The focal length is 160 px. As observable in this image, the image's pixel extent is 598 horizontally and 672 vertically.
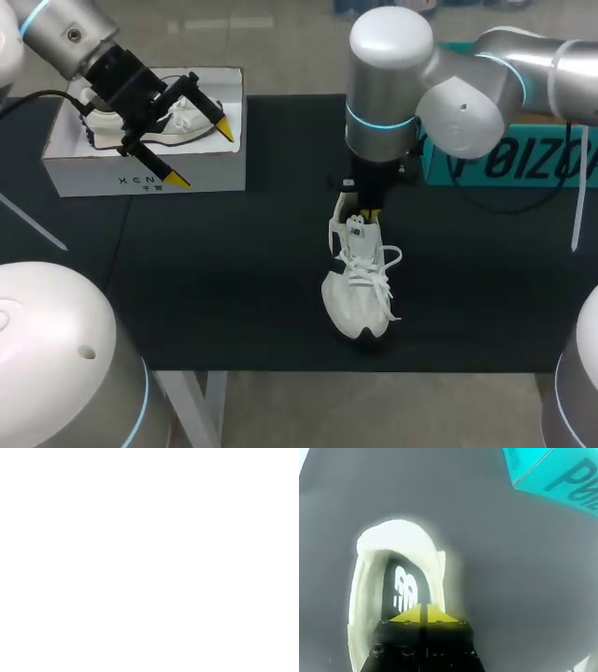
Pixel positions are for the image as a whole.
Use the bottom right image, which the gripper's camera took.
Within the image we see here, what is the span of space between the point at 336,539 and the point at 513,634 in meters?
0.29

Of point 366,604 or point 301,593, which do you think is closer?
point 366,604

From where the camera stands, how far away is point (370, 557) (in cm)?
11.0

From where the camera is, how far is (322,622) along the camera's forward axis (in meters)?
0.17

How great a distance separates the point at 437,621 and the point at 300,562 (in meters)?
0.23

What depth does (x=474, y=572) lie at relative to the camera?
212 millimetres

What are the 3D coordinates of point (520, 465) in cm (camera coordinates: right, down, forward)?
(11.2, -13.5, 19.3)

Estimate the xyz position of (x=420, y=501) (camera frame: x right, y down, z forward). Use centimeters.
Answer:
(-3.7, -7.8, 20.5)

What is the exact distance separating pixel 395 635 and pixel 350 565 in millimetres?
153

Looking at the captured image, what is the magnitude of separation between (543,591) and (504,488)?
0.584 ft

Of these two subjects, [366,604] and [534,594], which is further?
[534,594]

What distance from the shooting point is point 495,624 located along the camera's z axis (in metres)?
0.21

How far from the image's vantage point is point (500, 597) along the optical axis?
21.7 centimetres

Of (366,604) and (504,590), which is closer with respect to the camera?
(366,604)

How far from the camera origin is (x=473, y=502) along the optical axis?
0.22m

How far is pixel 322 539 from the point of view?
0.18 m

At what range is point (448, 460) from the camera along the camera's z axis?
0.21 meters
